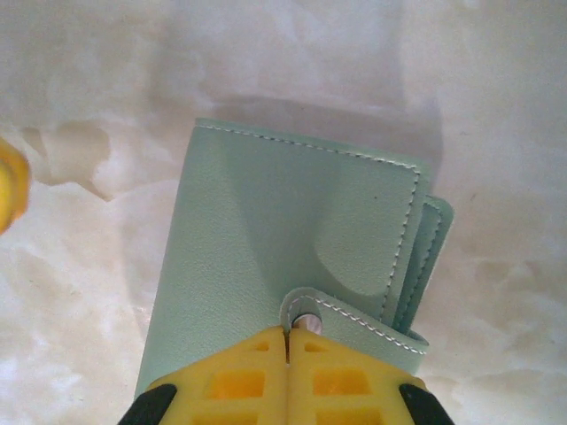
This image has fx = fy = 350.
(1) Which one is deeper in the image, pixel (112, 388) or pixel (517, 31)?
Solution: pixel (112, 388)
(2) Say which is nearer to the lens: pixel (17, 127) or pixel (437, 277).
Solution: pixel (437, 277)
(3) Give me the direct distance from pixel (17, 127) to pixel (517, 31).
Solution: around 0.175 m
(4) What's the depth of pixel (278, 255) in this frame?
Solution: around 0.101 m
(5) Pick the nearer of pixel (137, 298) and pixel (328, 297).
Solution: pixel (328, 297)
